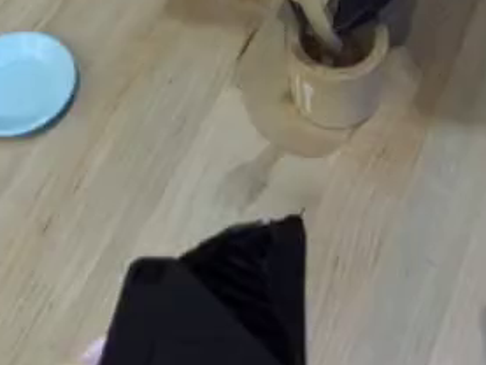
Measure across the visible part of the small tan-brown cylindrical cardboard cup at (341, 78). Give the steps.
Real span: about 5.5 cm
Opposite edges: (291, 82), (383, 75)
Span in the image = sqrt((383 - 291)^2 + (82 - 75)^2) = 92 px
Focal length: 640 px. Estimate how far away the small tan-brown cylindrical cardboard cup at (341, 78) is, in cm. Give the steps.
Depth = focal length * real span / span in the image = 640 * 5.5 / 92 = 38.3 cm
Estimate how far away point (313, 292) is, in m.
0.364
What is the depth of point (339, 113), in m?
0.391
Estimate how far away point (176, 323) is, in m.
0.125
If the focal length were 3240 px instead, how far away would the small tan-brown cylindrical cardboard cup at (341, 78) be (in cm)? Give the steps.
Depth = focal length * real span / span in the image = 3240 * 5.5 / 92 = 193.7 cm
